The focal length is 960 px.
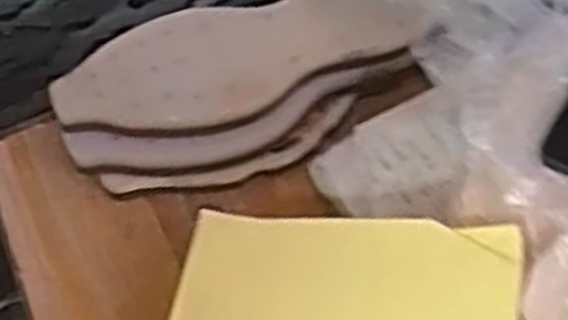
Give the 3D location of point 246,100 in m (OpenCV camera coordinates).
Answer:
(-0.025, -0.040, 0.639)

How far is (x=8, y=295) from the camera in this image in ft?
3.40

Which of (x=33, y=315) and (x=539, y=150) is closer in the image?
(x=539, y=150)

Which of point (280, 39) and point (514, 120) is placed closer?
point (514, 120)

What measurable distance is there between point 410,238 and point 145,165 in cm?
20.9

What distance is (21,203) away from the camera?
67.3cm

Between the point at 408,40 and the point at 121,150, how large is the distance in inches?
8.39

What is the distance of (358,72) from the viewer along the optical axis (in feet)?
2.24

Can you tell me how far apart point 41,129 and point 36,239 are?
0.304 ft

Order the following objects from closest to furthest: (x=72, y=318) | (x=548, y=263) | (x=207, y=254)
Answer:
(x=548, y=263) → (x=207, y=254) → (x=72, y=318)

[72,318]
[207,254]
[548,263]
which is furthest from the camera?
[72,318]

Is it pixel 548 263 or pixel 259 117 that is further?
pixel 259 117

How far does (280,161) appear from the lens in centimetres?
67.5

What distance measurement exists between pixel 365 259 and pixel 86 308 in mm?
203

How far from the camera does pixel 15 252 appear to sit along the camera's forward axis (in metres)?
0.66

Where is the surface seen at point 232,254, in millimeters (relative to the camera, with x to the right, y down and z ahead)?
(-30, 55, 565)

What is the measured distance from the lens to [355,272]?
21.11 inches

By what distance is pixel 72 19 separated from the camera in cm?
127.5

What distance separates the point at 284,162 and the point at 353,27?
0.349ft

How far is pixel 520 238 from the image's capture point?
506 mm

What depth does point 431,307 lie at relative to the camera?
513 millimetres

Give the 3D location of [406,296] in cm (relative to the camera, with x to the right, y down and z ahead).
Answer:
(6.5, 7.2, 52.0)

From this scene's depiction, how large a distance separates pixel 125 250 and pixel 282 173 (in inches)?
4.76
